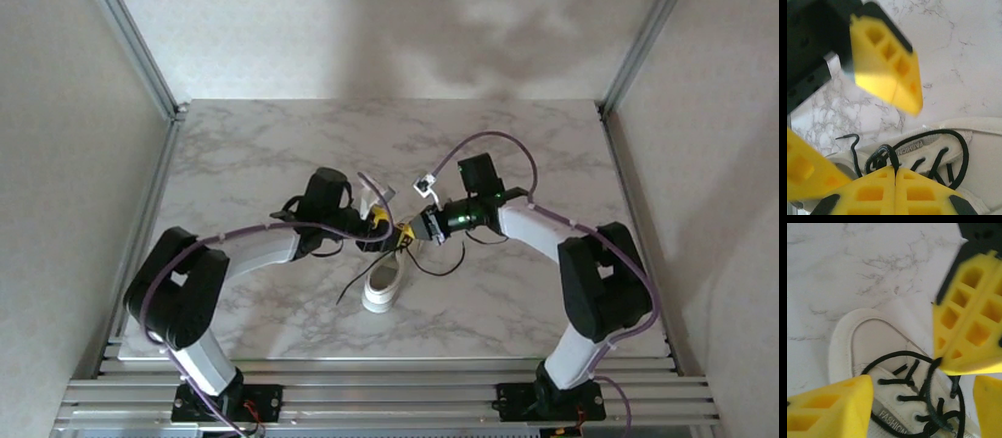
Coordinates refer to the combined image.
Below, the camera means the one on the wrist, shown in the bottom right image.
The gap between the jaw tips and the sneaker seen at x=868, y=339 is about 3.0 inches.
